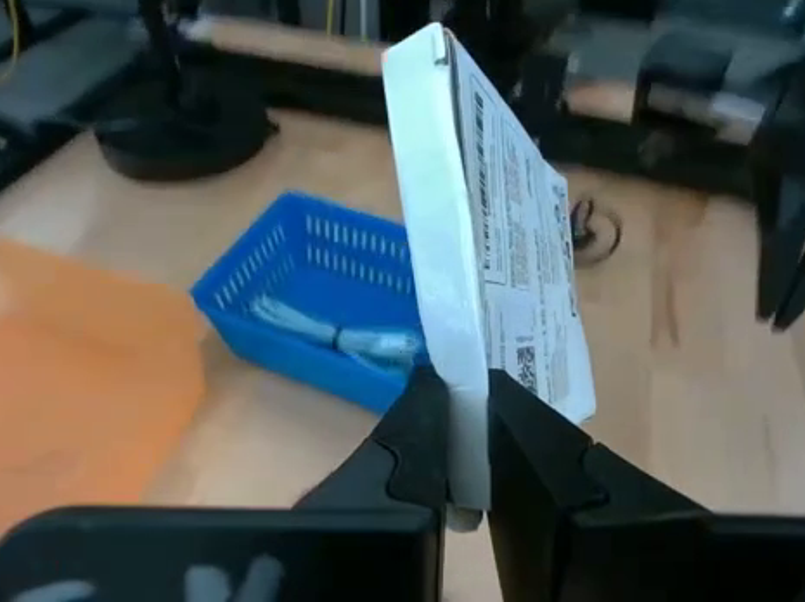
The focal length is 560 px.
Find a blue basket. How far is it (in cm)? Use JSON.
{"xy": [298, 300], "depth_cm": 39.0}
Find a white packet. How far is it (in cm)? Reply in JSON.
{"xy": [501, 265], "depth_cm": 11.9}
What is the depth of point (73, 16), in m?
2.813
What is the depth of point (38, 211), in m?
0.449
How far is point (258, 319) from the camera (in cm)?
36.1
